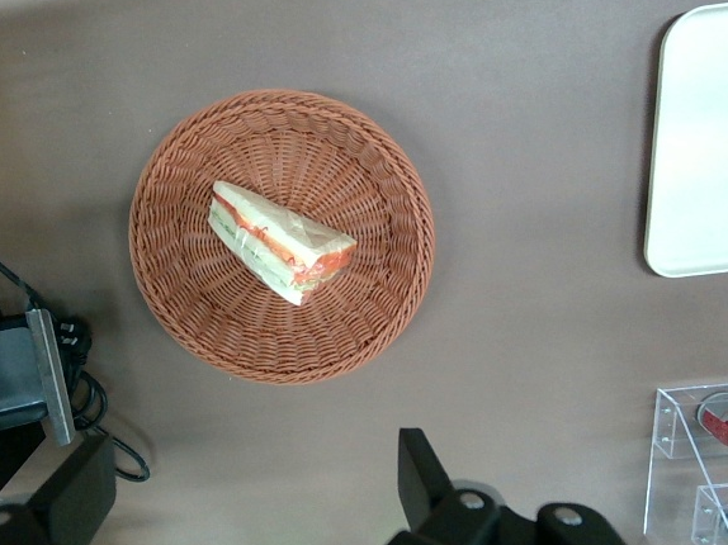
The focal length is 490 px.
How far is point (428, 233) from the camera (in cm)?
46.4
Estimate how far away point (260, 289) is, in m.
0.53
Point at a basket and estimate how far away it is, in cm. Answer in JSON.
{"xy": [306, 151], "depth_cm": 48.2}
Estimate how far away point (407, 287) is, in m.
0.49
